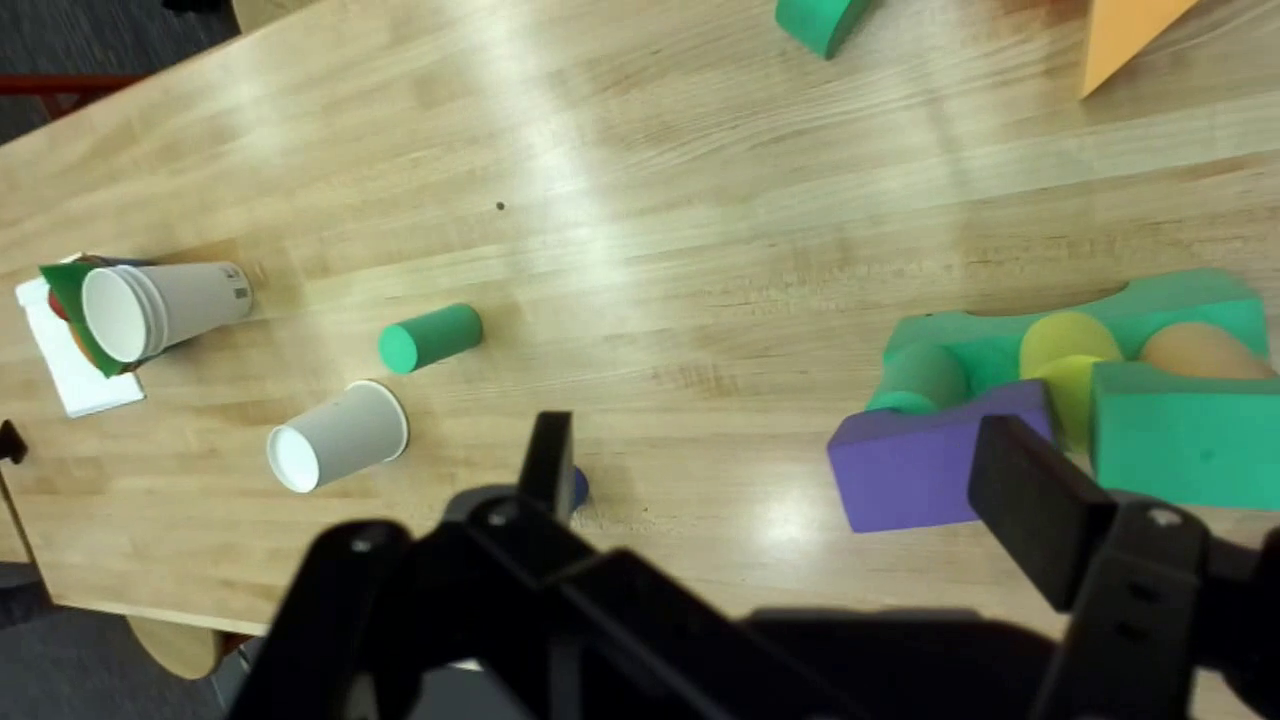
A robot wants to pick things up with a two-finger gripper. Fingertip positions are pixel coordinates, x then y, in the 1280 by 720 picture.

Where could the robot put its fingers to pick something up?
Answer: [[301, 401], [347, 488]]

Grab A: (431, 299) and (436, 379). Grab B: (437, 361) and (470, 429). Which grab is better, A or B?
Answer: A

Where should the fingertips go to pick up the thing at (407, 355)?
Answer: [[412, 303], [441, 373]]

